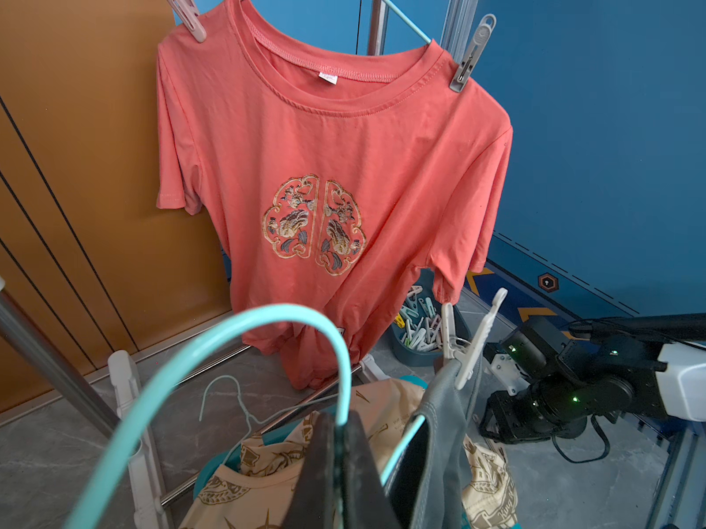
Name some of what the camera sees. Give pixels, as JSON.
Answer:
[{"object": "hanger", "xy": [342, 380]}]

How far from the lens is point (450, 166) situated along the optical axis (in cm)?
32.8

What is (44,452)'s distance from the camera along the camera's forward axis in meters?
0.445

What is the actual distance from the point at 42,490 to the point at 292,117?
60.4cm

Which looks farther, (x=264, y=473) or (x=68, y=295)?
(x=68, y=295)

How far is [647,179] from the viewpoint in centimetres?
53.2

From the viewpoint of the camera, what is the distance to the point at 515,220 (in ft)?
2.398

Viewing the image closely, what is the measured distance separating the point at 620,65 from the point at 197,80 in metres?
0.661

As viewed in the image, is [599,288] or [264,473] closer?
[264,473]

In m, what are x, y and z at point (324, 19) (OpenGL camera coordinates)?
(-0.049, 0.394, -0.499)

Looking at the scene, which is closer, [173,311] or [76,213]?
[76,213]

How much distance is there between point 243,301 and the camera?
533 millimetres

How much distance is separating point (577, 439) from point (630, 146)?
0.499m

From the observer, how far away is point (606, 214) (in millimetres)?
592

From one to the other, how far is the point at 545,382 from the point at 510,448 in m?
0.195

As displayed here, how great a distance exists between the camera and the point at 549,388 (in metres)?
0.410

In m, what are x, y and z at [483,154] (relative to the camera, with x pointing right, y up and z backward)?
(0.134, 0.107, -0.312)

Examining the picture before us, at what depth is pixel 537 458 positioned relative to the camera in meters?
0.533
